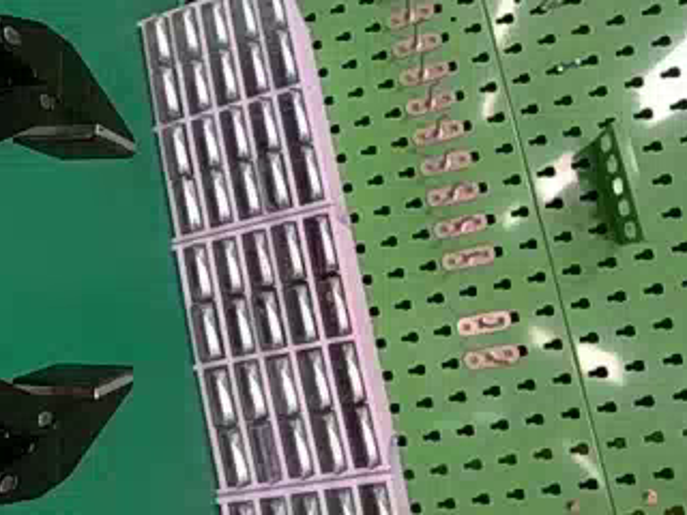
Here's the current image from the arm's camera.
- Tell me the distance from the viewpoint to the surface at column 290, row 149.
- 59.9 cm, roughly.
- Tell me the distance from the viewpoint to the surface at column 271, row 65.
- 61.1 cm, roughly.
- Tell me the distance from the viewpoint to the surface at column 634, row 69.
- 68.3 cm, roughly.
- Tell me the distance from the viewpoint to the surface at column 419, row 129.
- 72.7 cm, roughly.
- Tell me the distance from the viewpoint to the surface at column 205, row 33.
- 62.8 cm, roughly.
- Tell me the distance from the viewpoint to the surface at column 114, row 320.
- 47.0 cm, roughly.
